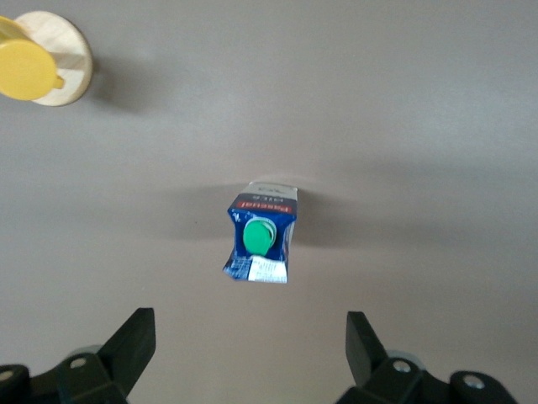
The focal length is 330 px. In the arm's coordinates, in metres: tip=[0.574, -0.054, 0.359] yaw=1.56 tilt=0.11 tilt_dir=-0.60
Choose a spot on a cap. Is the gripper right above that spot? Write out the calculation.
Cap: pixel (261, 231)
Where the gripper would land: (270, 242)
Error right in the picture ≈ -0.009 m
Error up in the picture ≈ 0.011 m
Picture right, in the arm's axes = (cos(yaw), sin(yaw)) = (cos(1.56), sin(1.56)) = (0.011, 1.000)
Picture up, in the arm's axes = (-sin(yaw), cos(yaw)) = (-1.000, 0.011)
Move = error right * picture right + error up * picture up = -0.009 * (0.011, 1.000) + 0.011 * (-1.000, 0.011) = (-0.011, -0.009) m
Goal = tip + move = (0.574, -0.054) + (-0.011, -0.009) = (0.563, -0.063) m
Length of the move = sqrt((-0.011)^2 + (-0.009)^2) = 0.014 m
Lined up (within 0.02 m)? 0.014 < 0.02, so yes
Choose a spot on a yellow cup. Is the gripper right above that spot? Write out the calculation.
Yellow cup: pixel (29, 76)
Where the gripper would land: (270, 242)
Error right in the picture ≈ -0.273 m
Error up in the picture ≈ 0.175 m
Picture right, in the arm's axes = (cos(yaw), sin(yaw)) = (cos(1.56), sin(1.56)) = (0.011, 1.000)
Picture up, in the arm's axes = (-sin(yaw), cos(yaw)) = (-1.000, 0.011)
Move = error right * picture right + error up * picture up = -0.273 * (0.011, 1.000) + 0.175 * (-1.000, 0.011) = (-0.178, -0.271) m
Goal = tip + move = (0.574, -0.054) + (-0.178, -0.271) = (0.396, -0.325) m
Length of the move = sqrt((-0.178)^2 + (-0.271)^2) = 0.324 m
Lined up (within 0.02 m)? 0.324 >= 0.02, so no
